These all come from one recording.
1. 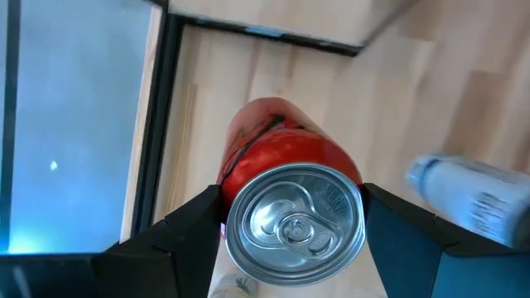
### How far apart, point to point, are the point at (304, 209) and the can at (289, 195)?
8 millimeters

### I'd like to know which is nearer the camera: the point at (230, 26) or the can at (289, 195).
the can at (289, 195)

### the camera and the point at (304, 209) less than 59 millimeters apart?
no

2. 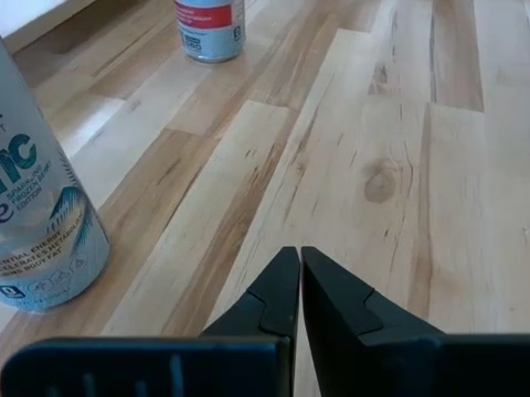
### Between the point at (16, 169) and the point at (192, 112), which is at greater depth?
the point at (192, 112)

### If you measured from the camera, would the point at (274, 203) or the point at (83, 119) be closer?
the point at (274, 203)

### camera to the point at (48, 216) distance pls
136 millimeters

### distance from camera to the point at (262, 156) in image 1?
97 millimeters

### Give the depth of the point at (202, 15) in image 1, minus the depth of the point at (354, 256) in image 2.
78 millimeters

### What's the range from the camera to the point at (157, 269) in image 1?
55 millimeters

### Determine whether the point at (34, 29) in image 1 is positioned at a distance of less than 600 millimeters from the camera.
no

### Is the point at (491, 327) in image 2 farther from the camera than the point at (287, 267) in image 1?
yes

